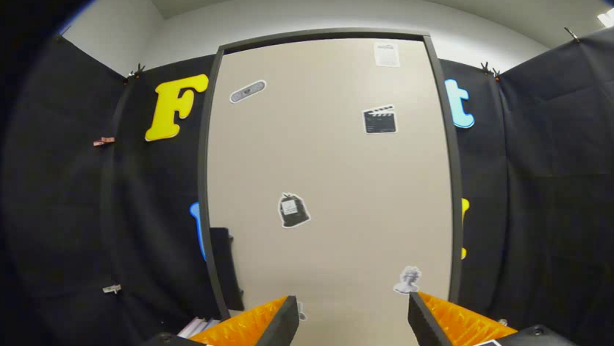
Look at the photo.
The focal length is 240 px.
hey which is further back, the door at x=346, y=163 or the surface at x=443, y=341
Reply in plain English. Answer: The door at x=346, y=163 is deeper.
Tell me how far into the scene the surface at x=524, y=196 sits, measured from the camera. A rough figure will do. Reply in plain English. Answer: Its depth is about 63 centimetres.
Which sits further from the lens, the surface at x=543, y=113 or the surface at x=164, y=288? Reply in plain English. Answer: The surface at x=164, y=288.
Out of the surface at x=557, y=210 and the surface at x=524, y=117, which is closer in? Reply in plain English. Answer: the surface at x=557, y=210
